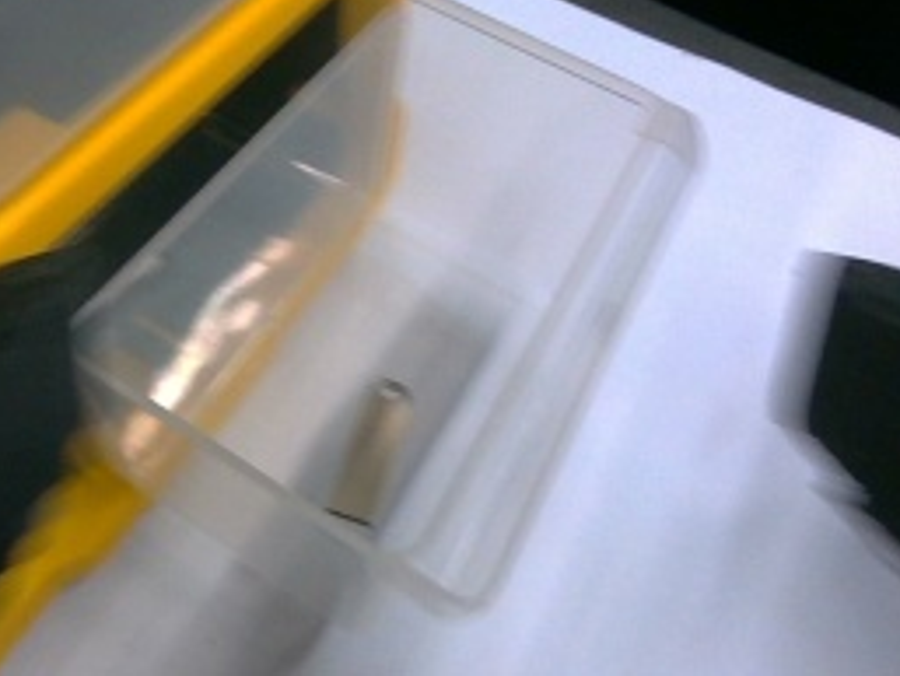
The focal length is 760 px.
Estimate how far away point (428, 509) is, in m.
0.215
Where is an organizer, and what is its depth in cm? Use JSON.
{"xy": [337, 348], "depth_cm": 24.3}
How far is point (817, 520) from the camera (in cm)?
22.1
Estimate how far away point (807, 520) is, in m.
0.221
